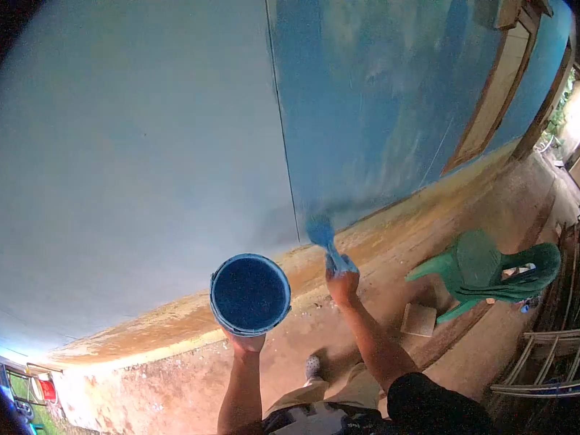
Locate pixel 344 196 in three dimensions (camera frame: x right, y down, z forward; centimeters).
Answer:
(15.0, -5.8, 60.5)

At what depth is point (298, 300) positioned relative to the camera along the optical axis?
1345 mm

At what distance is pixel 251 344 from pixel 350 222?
0.506 meters

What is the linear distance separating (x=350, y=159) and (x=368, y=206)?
0.907ft

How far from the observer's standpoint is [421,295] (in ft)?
4.248

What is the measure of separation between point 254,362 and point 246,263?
0.250 m

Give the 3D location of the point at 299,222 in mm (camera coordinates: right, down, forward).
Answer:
(27, 14, 602)

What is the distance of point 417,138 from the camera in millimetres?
514

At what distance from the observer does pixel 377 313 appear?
132.2cm

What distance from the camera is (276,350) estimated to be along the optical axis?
121.9 centimetres

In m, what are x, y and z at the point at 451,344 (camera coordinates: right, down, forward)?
(1.181, 0.934, 1.116)

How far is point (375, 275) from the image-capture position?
4.710 ft

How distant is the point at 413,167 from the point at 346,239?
0.395 m

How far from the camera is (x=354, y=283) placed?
1.663ft

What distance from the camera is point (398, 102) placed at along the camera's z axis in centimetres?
38.4

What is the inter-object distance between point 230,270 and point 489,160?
5.453 feet

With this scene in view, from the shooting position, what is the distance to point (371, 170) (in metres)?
0.557
